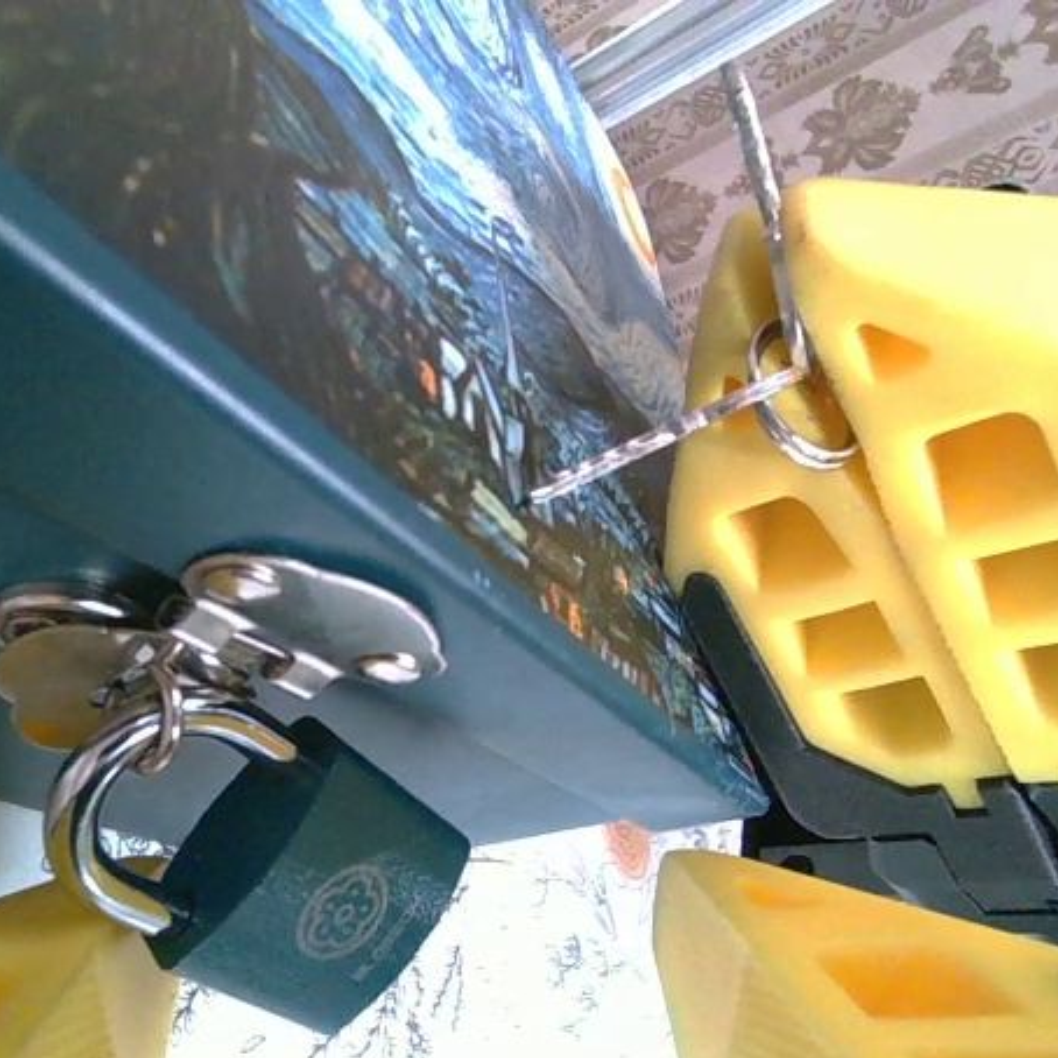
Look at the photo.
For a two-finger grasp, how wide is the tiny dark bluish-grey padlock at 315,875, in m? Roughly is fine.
0.02 m.
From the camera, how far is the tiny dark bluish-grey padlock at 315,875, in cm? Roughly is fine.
7 cm.
